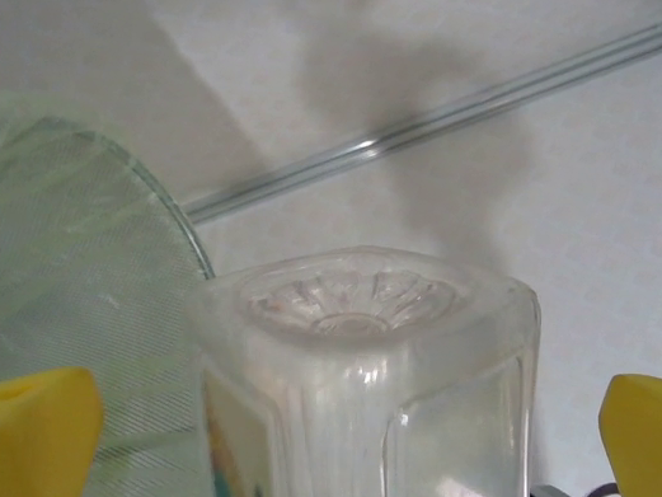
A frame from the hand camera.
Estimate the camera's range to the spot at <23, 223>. 0.374 meters
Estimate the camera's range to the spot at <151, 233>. 0.408 meters
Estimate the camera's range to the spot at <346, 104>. 0.734 meters
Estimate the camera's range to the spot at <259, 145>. 0.782 meters
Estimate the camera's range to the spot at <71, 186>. 0.353 meters
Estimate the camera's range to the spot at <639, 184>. 0.734 meters
